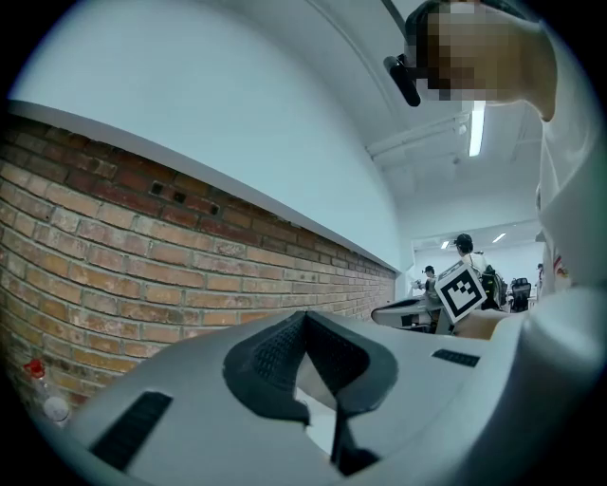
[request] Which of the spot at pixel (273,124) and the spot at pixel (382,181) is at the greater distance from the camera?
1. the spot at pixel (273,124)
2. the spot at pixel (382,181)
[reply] 2.
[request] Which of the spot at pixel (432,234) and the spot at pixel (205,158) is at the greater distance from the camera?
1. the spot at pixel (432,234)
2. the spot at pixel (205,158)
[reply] 1.
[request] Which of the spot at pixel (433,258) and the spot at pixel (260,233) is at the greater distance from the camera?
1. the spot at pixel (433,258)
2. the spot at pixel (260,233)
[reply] 1.
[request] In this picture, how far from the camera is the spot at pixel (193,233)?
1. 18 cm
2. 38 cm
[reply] 2.
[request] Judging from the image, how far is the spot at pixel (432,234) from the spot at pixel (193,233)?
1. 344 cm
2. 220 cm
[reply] 1.
